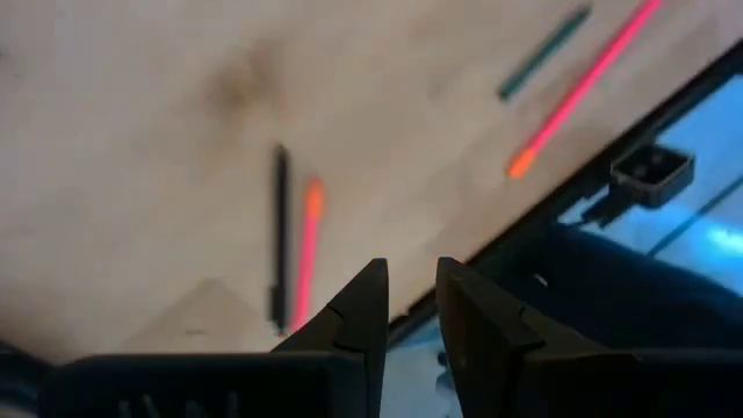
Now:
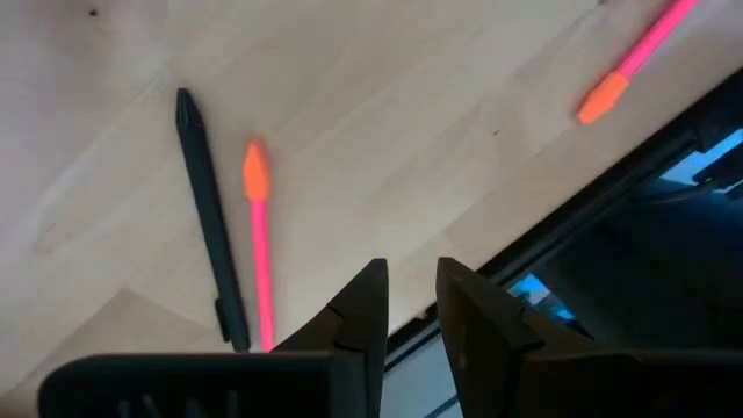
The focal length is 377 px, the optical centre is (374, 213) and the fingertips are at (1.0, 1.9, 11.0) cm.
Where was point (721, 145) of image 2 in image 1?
[597, 194]
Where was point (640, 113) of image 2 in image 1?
[546, 174]
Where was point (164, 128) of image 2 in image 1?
[262, 171]
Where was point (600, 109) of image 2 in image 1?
[522, 171]
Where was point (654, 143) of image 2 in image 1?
[557, 193]
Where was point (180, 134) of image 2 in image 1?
[275, 175]
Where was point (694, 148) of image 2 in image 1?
[581, 196]
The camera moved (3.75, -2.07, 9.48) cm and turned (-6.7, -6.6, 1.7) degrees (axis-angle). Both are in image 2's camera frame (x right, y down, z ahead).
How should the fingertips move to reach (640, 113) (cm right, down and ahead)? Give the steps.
Same point in image 1: (546, 174)
Lens distortion: small
Corrected for the turn = (546, 174) rotated by (6.7, 6.6, -1.7) degrees = (604, 118)
Shift in x = 604 - 640 = -36 px
Pixels from centre = 604 - 374 = 230 px
Depth = (focal length * move right - pixels from centre * move ahead) / shift = (377 * 3.75 - 230 * 9.48) / (-36) = (1413.75 - 2180.4) / (-36) = -766.65 / (-36) = 21.3 cm
Right of the camera ~ 15.2 cm
Down from the camera ~ -5.8 cm
From the fingertips = (right, down, depth) - fingertips = (15.2, -5.8, 21.3) - (1.0, 1.9, 11.0) = (14.2, -7.7, 10.3) cm
Is that point where the fingertips would close? no
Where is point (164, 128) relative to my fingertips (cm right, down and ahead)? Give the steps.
Same point in image 1: (262, 171)
Lens distortion: small
Corrected for the turn = (262, 171) rotated by (6.7, 6.6, -1.7) degrees = (304, 130)
Shift in x = 304 - 164 = 140 px
Pixels from centre = 304 - 374 = -70 px
Depth = (focal length * move right - pixels from centre * move ahead) / shift = (377 * 3.75 - (-70) * 9.48) / 140 = (1413.75 - (-663.6)) / 140 = 2077.35 / 140 = 14.8 cm
Right of the camera ~ -8.4 cm
Down from the camera ~ -3.4 cm
From the fingertips = (right, down, depth) - fingertips = (-8.4, -3.4, 14.8) - (1.0, 1.9, 11.0) = (-9.4, -5.3, 3.8) cm
Is that point where the fingertips would close? no
